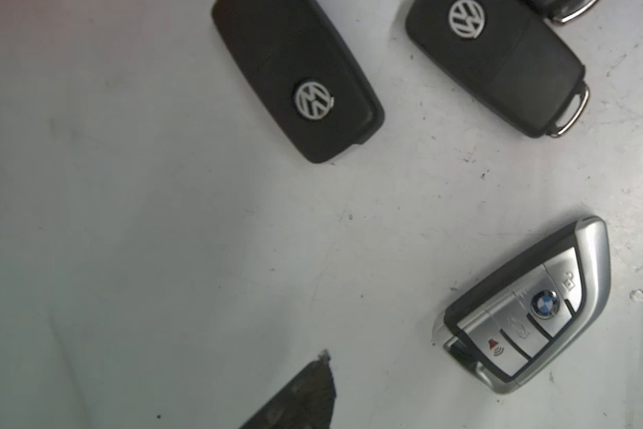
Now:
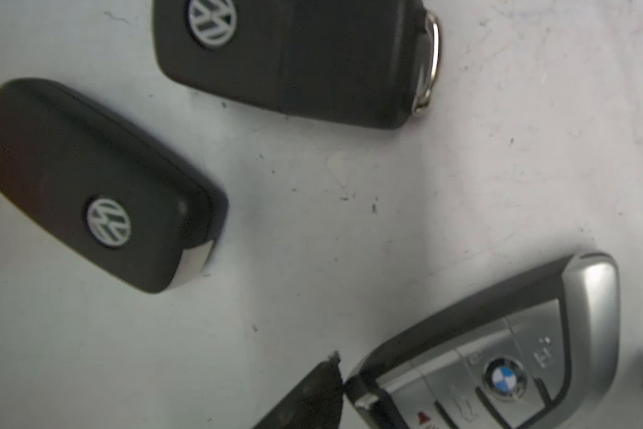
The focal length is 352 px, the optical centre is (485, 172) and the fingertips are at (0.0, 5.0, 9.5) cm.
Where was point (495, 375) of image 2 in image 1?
[539, 303]
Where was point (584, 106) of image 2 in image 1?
[637, 178]
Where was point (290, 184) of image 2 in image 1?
[432, 132]
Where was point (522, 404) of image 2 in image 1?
[557, 318]
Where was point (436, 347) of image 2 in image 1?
[499, 292]
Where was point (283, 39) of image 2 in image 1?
[504, 56]
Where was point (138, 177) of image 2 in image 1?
[351, 82]
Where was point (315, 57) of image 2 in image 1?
[517, 76]
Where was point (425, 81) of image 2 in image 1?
[568, 122]
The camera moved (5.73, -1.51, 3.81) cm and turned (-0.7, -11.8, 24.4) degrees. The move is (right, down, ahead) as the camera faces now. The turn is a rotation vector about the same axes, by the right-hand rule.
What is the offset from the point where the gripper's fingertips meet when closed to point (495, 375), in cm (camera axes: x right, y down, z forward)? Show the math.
Match in image 1: (539, 303)
Lens distortion: small
Without the rotation = (539, 303) rotated by (0.7, 11.8, -24.4) degrees = (667, 255)
Disparity in x = 667 - 495 = 172 px
Pixels from centre = 667 - 485 = 182 px
Depth = (focal length · move right - pixels from centre · move ahead) / disparity = (352 · 5.73 - 182 · 3.81) / 172 = (2016.96 - 693.42) / 172 = 1323.54 / 172 = 7.7 cm
Right of the camera ≈ 0.2 cm
Down from the camera ≈ 4.2 cm
Offset = (right, down, depth) - fingertips = (0.2, 4.2, 7.7) - (0.0, 5.0, 9.5) = (0.2, -0.8, -1.8) cm
Would closing now pinch that exact spot? maybe
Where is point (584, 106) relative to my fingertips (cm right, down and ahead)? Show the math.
Match in image 1: (637, 178)
Lens distortion: small
Without the rotation = (637, 178) rotated by (0.7, 11.8, -24.4) degrees = (717, 87)
Disparity in x = 717 - 584 = 133 px
Pixels from centre = 717 - 485 = 232 px
Depth = (focal length · move right - pixels from centre · move ahead) / disparity = (352 · 5.73 - 232 · 3.81) / 133 = (2016.96 - 883.92) / 133 = 1133.04 / 133 = 8.5 cm
Right of the camera = (x - centre x) · depth / focal length = (584 - 485) · 8.5 / 352 = 2.4 cm
Down from the camera = (y - centre y) · depth / focal length = (106 - 172) · 8.5 / 352 = -1.6 cm
Offset = (right, down, depth) - fingertips = (2.4, -1.6, 8.5) - (0.0, 5.0, 9.5) = (2.4, -6.6, -1.0) cm
Would closing now pinch that exact spot? no
